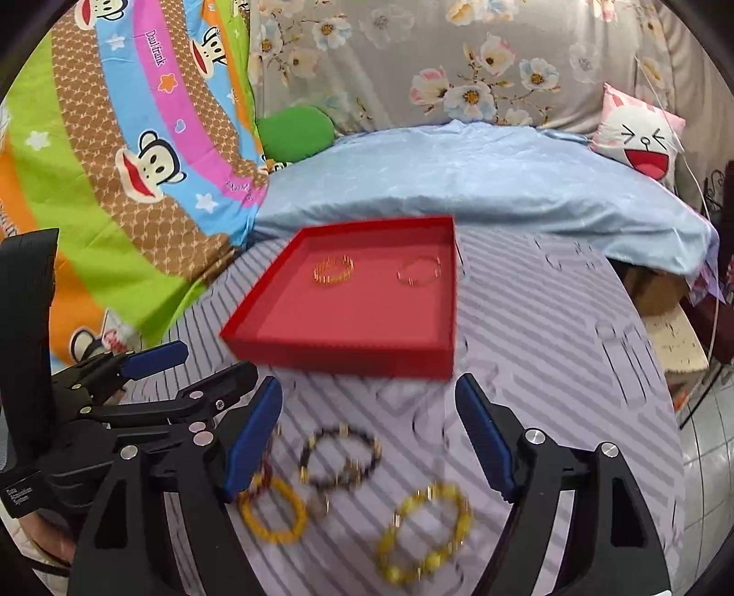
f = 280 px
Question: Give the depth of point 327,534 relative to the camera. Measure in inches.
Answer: Somewhere near 6.3 in.

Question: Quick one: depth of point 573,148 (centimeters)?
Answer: Depth: 70.2 cm.

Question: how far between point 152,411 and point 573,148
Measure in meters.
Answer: I get 1.199 m.

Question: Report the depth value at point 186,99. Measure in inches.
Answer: 20.3 in from the camera.

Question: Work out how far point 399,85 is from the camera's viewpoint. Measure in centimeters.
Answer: 90.6 cm.

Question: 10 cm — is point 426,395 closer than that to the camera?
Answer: No

